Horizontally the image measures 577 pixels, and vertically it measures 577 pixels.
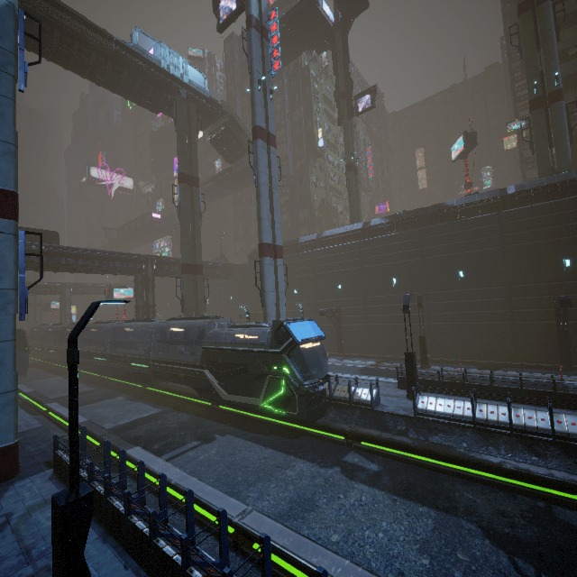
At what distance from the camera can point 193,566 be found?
208 inches

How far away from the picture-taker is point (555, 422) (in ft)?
34.9

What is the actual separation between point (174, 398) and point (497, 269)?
27444mm

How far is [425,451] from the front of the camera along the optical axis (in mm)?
11016

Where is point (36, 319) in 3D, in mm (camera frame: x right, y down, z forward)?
(-57046, 7042, 65312)

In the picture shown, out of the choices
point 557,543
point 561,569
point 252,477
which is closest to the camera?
point 561,569

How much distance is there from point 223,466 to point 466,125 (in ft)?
312

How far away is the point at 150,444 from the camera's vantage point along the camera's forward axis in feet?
47.7

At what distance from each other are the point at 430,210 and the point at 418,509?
24.8 meters

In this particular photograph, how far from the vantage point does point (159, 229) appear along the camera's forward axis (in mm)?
60062

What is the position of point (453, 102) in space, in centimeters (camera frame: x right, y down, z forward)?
(4438, -5021, 7781)

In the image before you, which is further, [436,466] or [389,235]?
[389,235]

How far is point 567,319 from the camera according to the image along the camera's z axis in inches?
787

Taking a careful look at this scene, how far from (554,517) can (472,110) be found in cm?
9163

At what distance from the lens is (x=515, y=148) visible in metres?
59.9

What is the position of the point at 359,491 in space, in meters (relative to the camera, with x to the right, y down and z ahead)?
(2.42, 6.94, 9.85)

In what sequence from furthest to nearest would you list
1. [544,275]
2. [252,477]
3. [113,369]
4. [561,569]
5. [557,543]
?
[113,369] → [544,275] → [252,477] → [557,543] → [561,569]

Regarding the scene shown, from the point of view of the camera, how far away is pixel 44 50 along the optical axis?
24.2 meters

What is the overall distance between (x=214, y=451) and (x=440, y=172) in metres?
87.4

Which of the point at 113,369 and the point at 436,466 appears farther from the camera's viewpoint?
the point at 113,369

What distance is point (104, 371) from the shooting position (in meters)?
28.0

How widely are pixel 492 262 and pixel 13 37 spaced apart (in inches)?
1214

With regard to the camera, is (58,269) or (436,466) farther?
(58,269)
